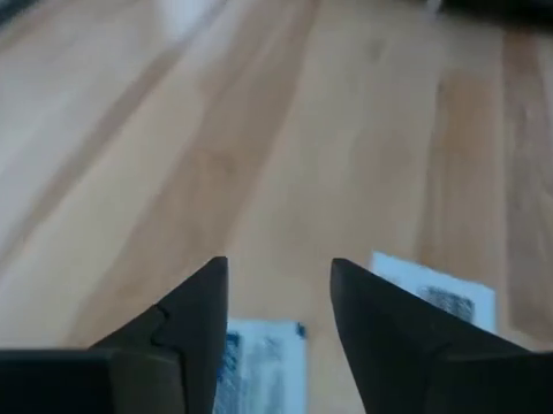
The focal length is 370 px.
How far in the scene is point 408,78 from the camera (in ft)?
0.856

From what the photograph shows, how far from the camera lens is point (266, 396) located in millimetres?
140

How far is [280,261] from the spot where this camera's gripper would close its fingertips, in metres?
0.063

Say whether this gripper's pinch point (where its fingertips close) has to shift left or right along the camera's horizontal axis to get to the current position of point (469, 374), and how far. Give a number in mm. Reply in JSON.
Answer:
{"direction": "right", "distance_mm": 25}

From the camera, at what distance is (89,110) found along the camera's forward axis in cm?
21.5

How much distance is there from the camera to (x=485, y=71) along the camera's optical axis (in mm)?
272

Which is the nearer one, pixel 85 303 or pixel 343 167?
pixel 85 303

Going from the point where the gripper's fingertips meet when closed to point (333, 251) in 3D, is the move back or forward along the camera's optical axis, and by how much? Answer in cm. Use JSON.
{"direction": "forward", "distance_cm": 6.9}

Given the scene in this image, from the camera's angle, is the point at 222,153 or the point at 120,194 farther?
the point at 222,153

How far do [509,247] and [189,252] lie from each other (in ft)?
0.507

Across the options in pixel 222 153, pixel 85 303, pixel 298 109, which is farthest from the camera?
pixel 298 109

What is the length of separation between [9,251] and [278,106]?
0.165m

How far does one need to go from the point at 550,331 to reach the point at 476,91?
15.9 cm

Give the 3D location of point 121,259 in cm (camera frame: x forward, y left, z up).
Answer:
(16.5, 7.1, -2.4)

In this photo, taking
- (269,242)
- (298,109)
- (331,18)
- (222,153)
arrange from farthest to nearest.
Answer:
1. (331,18)
2. (298,109)
3. (222,153)
4. (269,242)

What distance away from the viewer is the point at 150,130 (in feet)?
0.692

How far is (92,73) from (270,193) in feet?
0.487

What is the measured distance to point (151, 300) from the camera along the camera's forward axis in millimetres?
156

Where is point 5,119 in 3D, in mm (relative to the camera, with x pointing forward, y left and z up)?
(205, 160, 52)

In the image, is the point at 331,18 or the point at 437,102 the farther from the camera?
the point at 331,18

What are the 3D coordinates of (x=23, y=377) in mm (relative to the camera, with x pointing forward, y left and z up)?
(33, 24, -16)

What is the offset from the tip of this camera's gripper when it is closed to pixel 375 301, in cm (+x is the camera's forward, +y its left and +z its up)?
(-3.1, -1.9, -0.1)

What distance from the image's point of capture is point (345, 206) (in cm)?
19.5

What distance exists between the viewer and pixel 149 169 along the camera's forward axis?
0.641 ft

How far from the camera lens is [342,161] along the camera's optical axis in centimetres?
21.2

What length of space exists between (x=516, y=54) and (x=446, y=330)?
29.8 centimetres

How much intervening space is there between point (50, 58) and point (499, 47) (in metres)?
0.324
